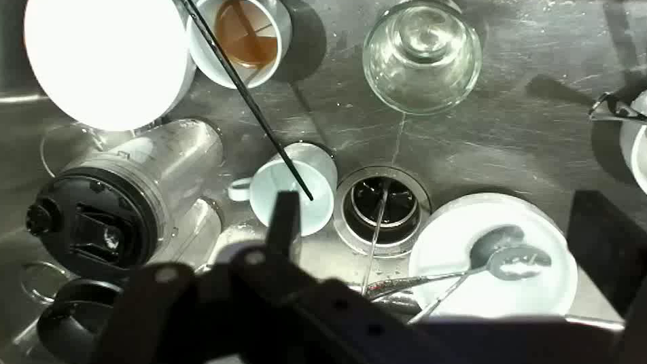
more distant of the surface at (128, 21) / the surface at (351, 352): the surface at (128, 21)
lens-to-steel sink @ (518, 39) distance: 45.3 cm
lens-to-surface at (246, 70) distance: 48.9 cm
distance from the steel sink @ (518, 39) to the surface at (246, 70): 26.1 cm
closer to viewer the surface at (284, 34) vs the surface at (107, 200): the surface at (107, 200)
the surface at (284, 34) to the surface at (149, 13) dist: 12.1 cm
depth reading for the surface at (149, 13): 44.7 cm
